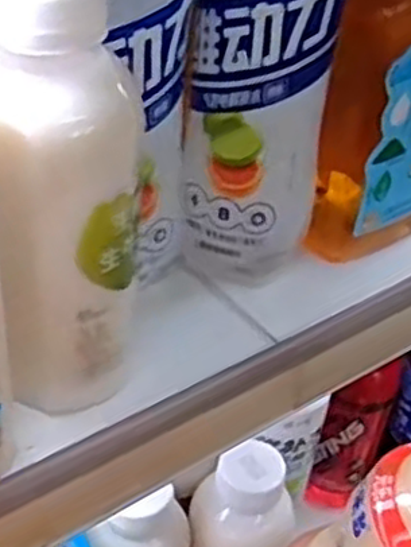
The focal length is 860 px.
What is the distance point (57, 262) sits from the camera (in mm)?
300

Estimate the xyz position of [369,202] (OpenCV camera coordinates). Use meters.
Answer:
(0.080, -0.034, 0.419)

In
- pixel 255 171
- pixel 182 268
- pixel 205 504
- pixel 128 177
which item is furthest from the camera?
pixel 205 504

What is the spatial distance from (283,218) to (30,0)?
16.3 cm

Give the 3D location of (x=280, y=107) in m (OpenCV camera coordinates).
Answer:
(0.031, -0.068, 0.359)

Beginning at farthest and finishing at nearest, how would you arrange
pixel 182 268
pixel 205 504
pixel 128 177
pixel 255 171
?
1. pixel 205 504
2. pixel 182 268
3. pixel 255 171
4. pixel 128 177

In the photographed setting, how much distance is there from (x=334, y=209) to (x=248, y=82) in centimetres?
10.2

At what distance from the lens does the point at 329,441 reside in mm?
610

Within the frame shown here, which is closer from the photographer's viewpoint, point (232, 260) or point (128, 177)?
point (128, 177)

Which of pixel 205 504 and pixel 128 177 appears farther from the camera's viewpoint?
pixel 205 504

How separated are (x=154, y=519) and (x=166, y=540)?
0.03 meters

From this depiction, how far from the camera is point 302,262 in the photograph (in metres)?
0.43

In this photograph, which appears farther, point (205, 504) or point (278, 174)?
point (205, 504)

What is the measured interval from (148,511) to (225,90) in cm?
23.6

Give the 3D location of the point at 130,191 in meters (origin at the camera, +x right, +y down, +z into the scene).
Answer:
(-0.026, -0.028, 0.300)

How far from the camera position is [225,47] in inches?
13.78

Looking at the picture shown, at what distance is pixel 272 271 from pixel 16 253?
0.15 metres

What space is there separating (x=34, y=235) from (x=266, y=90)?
120 millimetres

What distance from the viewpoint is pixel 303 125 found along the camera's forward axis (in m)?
0.37

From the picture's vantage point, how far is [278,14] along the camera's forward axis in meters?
0.33

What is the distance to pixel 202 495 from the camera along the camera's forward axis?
0.52 meters

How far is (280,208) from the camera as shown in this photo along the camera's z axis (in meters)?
0.39

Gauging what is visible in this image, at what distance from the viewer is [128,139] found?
0.978ft
